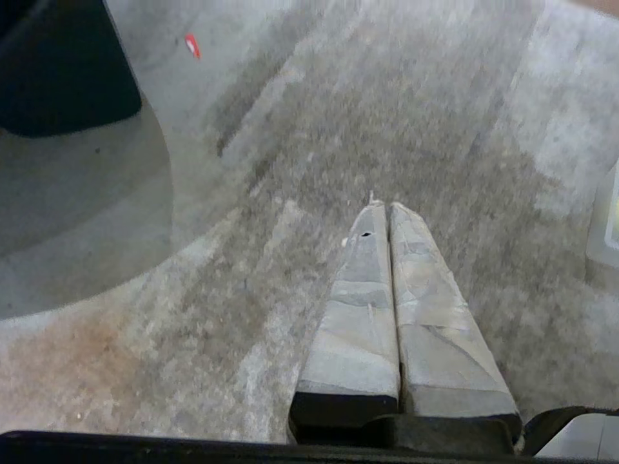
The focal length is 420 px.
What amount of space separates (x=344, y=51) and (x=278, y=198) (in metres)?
0.36

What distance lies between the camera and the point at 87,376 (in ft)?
2.15

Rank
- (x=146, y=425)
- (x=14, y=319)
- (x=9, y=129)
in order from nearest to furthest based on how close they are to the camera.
(x=146, y=425)
(x=14, y=319)
(x=9, y=129)

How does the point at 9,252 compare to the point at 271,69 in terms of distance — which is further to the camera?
the point at 271,69

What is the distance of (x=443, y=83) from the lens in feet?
2.69

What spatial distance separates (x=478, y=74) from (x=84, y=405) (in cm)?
91.0

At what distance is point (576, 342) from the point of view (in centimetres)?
62.1

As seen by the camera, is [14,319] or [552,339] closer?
[552,339]

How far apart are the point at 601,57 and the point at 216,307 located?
918 millimetres

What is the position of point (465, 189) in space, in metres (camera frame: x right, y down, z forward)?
(0.281, -0.077, 0.730)

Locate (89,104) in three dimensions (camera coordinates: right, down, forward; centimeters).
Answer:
(-38.2, -22.4, 76.4)

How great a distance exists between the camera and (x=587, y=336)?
0.62 m

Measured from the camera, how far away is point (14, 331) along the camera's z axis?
2.264ft

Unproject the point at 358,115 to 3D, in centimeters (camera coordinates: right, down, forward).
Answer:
(9.5, -22.6, 80.3)

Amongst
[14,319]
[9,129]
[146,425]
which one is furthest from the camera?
[9,129]

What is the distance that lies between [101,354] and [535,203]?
2.501 ft

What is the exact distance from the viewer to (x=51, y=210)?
2.513ft

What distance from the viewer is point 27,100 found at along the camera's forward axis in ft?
2.37

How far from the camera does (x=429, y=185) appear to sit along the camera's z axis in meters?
0.74

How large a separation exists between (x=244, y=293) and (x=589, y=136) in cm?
70.7

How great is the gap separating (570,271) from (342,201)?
407mm

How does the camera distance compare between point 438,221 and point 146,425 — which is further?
point 438,221

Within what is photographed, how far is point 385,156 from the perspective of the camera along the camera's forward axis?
2.509 feet
